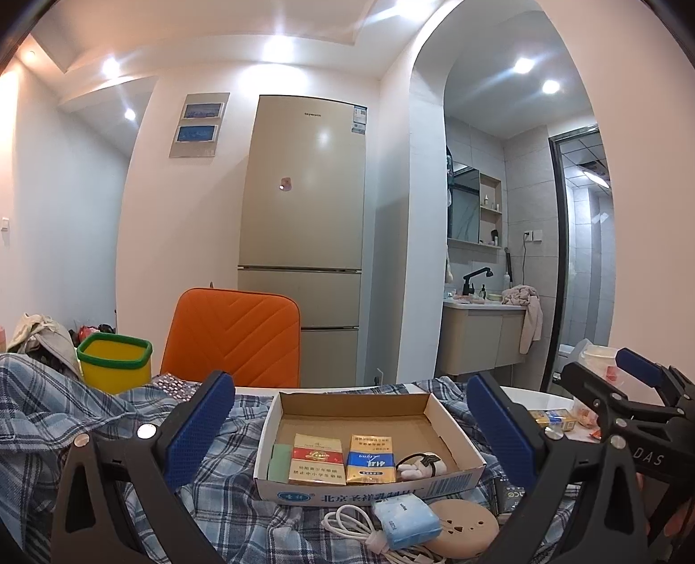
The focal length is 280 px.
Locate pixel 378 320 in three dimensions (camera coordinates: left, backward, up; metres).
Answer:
(-0.183, -1.594, -0.225)

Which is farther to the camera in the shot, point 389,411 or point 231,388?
point 389,411

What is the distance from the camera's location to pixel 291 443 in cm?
30.4

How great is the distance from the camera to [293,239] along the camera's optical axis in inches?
42.84

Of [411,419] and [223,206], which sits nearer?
[411,419]

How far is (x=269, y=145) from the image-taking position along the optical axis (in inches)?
40.90

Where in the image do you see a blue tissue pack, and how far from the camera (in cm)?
(408,522), 14.3 cm

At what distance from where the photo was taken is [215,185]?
56.42 inches

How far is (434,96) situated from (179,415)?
1.791m

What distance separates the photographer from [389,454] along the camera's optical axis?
0.273 meters

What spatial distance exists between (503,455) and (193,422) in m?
0.105

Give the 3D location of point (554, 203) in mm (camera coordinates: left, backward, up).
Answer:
(-1543, -1558, 606)

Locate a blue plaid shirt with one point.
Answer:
(64,424)

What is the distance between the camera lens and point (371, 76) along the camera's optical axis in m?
1.633

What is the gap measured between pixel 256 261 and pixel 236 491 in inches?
37.04

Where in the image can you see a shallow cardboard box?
(440, 415)

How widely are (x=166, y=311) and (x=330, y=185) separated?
119.8 cm

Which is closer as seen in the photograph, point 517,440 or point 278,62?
point 517,440

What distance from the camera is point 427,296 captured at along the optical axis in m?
1.352

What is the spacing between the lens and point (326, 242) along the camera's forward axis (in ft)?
3.699

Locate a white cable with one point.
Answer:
(350,522)

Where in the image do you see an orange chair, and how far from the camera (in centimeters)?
[234, 334], 56.3 centimeters
